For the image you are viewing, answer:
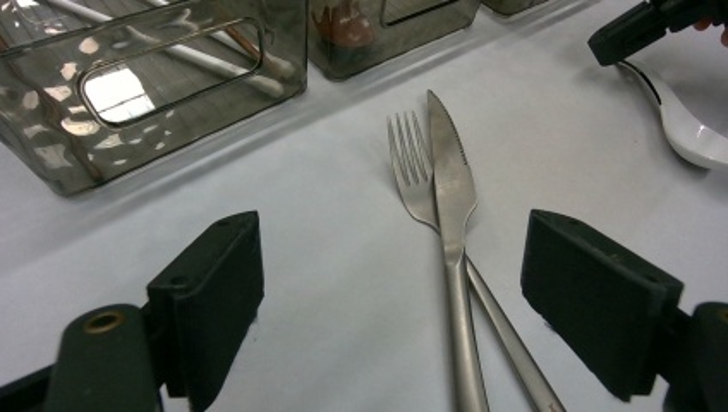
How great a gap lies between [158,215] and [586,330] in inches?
7.22

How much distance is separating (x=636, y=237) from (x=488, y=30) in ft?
0.67

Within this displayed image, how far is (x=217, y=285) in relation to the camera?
0.07 meters

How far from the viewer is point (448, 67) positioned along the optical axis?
0.912 feet

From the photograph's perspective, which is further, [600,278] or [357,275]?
[357,275]

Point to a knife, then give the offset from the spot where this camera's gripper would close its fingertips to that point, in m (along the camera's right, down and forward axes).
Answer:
(452,213), offset (0.039, -0.004, 0.089)

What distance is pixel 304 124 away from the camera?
0.23 meters

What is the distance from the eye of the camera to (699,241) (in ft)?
0.71

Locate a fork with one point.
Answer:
[414, 175]

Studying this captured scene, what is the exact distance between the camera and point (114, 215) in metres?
0.18

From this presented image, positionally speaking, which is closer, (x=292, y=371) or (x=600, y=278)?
(x=600, y=278)

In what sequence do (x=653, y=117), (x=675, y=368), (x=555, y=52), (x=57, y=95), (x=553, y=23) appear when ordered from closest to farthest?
(x=675, y=368) < (x=57, y=95) < (x=653, y=117) < (x=555, y=52) < (x=553, y=23)

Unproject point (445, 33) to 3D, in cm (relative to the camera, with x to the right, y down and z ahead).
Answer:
(6.5, -13.7, 29.4)

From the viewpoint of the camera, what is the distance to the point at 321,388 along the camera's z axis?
150 mm

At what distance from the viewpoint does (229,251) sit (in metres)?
0.08

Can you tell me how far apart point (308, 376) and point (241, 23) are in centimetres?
16.2

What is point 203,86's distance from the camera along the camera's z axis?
230 millimetres

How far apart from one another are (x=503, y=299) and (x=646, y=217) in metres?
0.12

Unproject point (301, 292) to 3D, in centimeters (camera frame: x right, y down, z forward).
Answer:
(-2.9, 4.0, 17.1)
